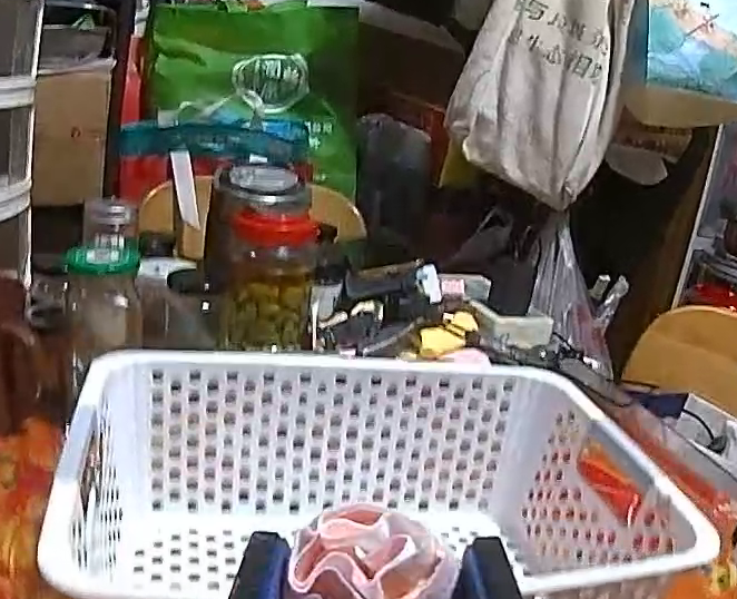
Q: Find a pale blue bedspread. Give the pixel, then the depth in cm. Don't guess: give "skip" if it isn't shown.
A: skip
